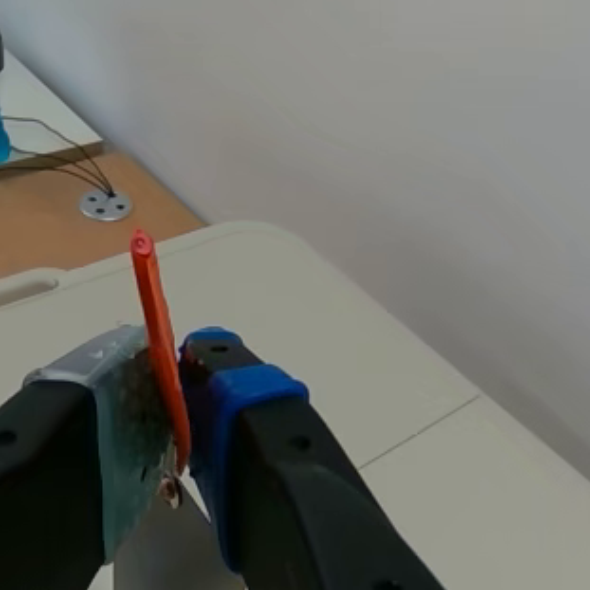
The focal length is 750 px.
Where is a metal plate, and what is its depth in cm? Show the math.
Location: (107, 209)
Edge pixels: (80, 203), (131, 208)
Apparent size = √((131 − 80)² + (208 − 203)²) = 51 px
Actual size ≈ 7.1 cm
Distance from the camera = focal length × actual size ÷ apparent size = 750 × 7.1 ÷ 51 = 104.4 cm
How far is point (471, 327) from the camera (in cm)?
74.6
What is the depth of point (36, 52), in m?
1.26
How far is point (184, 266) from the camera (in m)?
0.64
